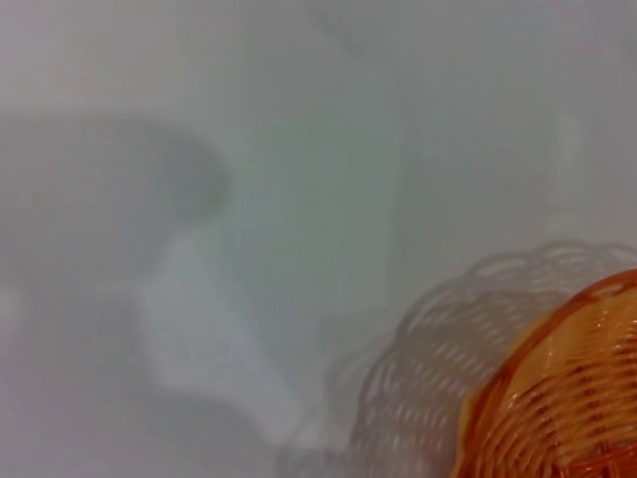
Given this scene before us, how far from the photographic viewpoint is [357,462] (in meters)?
0.204

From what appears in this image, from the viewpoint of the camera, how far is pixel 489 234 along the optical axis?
0.233m

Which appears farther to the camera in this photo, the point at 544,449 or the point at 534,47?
the point at 534,47

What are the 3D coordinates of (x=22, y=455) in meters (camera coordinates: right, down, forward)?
(-0.082, 0.061, 0.173)

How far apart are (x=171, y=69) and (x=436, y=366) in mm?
138

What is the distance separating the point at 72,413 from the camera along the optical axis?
0.179 metres

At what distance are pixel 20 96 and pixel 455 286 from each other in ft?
0.523

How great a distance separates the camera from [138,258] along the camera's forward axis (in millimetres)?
191

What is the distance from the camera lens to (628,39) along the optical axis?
0.268 m

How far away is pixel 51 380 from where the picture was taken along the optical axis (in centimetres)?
17.9

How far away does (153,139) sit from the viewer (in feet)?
0.648

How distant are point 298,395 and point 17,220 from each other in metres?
0.103

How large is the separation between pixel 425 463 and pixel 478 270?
0.072 metres

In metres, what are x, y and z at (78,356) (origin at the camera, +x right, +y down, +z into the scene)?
(-0.069, 0.034, 0.182)

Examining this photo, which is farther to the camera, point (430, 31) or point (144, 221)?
point (430, 31)

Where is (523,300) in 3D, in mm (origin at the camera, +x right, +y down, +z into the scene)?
(81, 22, 234)

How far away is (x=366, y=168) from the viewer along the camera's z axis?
22.0cm

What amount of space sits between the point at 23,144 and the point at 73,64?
3.0cm

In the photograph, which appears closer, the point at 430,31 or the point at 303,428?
the point at 303,428

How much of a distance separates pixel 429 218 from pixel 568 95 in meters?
0.086

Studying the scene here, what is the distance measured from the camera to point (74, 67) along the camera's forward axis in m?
0.193
